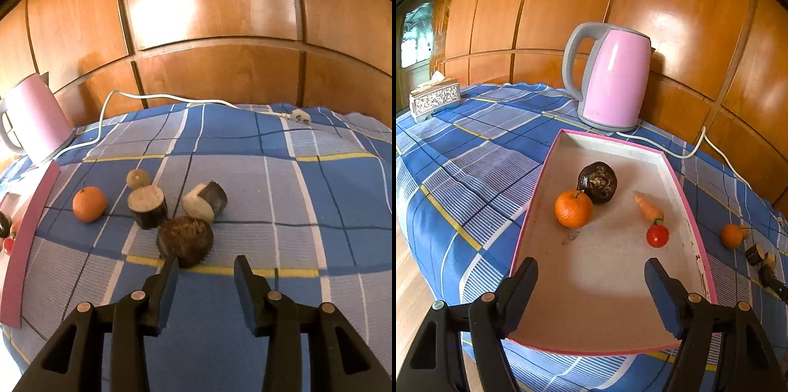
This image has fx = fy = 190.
**Next: the brown fuzzy fruit at pixel x=186, y=240 or the small tan fruit at pixel x=137, y=179, which is closer to the camera?
A. the small tan fruit
B. the brown fuzzy fruit**
B

**The plug at pixel x=301, y=116 or the surface at x=257, y=109, which one's closer?
A. the plug at pixel x=301, y=116
B. the surface at x=257, y=109**
A

**Tell me if the surface at x=145, y=61 is nearer to the camera than 200 millimetres.
A. No
B. Yes**
A

**Quick one: the surface at x=250, y=226 or the surface at x=225, y=321, which is farther out from the camera?
A. the surface at x=225, y=321
B. the surface at x=250, y=226**
B

